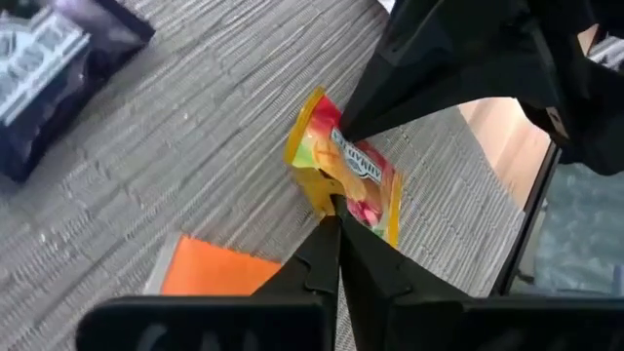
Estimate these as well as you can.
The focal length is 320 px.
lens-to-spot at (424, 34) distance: 116 millimetres
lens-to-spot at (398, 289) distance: 61 millimetres
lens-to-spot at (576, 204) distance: 2021 millimetres
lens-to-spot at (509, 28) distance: 115 millimetres
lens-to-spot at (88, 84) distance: 93 millimetres
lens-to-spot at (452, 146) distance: 195 millimetres
